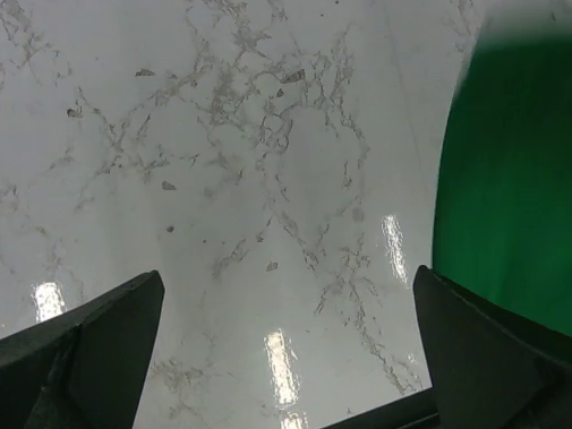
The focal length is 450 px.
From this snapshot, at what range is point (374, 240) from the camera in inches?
15.73

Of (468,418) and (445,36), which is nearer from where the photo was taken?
(468,418)

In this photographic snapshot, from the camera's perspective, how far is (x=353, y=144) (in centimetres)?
40.6

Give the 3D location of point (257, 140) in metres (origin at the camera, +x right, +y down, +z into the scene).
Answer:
(-0.024, -0.062, 0.375)

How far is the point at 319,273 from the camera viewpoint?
37.8 cm

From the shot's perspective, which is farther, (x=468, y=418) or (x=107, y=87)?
(x=107, y=87)

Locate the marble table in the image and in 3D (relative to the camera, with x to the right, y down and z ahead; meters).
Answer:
(205, 157), at (-0.064, -0.045, 0.358)

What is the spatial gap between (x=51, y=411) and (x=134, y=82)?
30.9cm

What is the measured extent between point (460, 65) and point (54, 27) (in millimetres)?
378

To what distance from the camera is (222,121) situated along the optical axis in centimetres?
36.7

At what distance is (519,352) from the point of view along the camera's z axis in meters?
0.080

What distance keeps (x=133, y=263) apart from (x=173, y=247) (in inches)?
1.25

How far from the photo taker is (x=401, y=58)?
0.438 m

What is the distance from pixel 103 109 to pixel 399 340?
0.313 m

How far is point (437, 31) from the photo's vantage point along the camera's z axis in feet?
1.505

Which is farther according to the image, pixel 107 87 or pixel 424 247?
pixel 424 247

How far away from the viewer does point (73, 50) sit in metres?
0.334

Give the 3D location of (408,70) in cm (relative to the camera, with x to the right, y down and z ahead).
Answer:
(12.1, -14.2, 43.9)
